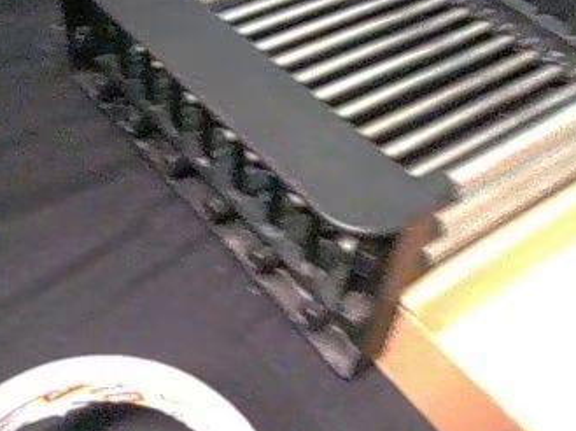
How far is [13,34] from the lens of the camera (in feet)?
1.244

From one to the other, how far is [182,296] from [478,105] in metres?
0.171

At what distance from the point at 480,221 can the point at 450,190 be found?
0.038 m

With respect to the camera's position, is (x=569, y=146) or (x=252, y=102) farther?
(x=569, y=146)

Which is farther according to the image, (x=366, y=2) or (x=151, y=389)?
(x=366, y=2)

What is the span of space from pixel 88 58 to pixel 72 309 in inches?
5.72

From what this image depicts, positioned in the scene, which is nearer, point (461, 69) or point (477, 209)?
point (477, 209)

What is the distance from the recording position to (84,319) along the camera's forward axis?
253 mm

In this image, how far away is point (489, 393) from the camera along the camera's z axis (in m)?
0.207

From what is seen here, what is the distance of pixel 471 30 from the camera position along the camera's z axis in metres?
0.387

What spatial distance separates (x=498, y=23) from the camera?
396 millimetres

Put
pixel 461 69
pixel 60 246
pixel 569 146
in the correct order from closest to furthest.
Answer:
pixel 569 146
pixel 60 246
pixel 461 69

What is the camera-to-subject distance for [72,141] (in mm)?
322

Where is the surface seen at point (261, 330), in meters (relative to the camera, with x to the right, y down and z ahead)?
(-0.010, 0.043, 0.257)

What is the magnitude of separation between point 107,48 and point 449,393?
22.4 cm

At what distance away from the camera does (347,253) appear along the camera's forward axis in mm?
222

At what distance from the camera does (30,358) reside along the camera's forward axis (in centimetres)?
24.0

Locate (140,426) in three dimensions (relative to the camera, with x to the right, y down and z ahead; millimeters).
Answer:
(-50, 71, 225)

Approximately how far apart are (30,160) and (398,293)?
186 mm

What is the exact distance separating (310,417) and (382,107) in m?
0.165

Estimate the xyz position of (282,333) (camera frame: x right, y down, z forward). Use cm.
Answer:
(-0.2, 4.5, 25.7)

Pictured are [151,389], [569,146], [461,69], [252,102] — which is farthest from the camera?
[461,69]

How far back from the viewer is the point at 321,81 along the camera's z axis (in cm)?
35.4
